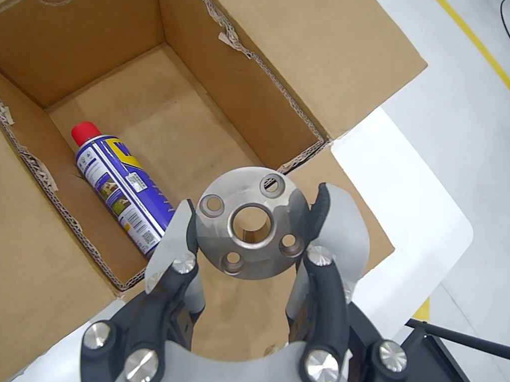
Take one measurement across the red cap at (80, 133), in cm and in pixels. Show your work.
True span ≈ 3.1 cm
Opposite edges: (73, 138), (95, 126)
Apparent span = √((95 − 73)² + (138 − 126)²) = 25 px
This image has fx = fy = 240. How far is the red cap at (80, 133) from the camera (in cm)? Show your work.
Distance = focal length × true span / apparent span = 240 × 3.1 / 25 = 29.8 cm
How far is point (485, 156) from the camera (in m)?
1.300
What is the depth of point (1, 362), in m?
0.157
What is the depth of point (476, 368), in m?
1.065
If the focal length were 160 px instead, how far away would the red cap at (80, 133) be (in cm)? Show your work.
Distance = focal length × true span / apparent span = 160 × 3.1 / 25 = 19.8 cm
